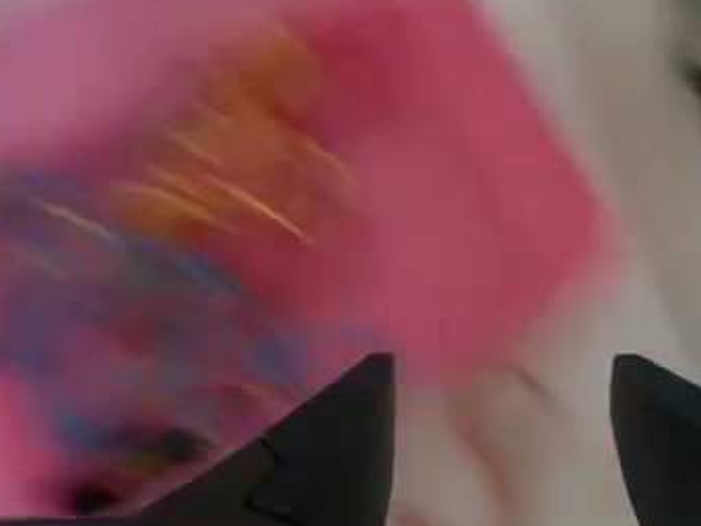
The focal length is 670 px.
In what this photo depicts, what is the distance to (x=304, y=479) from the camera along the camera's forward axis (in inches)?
2.60

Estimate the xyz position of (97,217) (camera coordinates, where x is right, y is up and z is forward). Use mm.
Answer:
(-103, 19, 292)

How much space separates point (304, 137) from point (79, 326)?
118 millimetres

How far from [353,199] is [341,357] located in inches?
2.51

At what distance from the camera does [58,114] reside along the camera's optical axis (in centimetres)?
31.3

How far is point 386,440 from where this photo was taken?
0.307 ft

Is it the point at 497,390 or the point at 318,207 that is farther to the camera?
the point at 318,207

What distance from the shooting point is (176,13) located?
31.2 centimetres

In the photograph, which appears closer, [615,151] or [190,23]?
[615,151]

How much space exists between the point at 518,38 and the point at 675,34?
6.5 centimetres

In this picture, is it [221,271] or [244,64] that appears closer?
[221,271]

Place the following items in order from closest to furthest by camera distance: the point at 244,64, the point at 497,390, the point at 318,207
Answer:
the point at 497,390
the point at 318,207
the point at 244,64

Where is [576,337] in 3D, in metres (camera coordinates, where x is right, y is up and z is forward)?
(0.084, -0.028, 0.240)

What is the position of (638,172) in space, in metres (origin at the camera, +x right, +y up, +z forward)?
(0.113, 0.036, 0.249)

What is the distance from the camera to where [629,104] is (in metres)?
0.26

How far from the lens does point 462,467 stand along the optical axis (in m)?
0.24

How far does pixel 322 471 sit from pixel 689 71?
0.828 feet

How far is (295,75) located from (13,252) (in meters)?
0.14

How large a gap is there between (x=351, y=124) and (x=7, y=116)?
157mm

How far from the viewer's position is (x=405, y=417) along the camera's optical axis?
24.8 centimetres

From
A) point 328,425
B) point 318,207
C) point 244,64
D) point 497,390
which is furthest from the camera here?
point 244,64

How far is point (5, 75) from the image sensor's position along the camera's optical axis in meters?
0.33

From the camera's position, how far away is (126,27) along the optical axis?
31.8cm
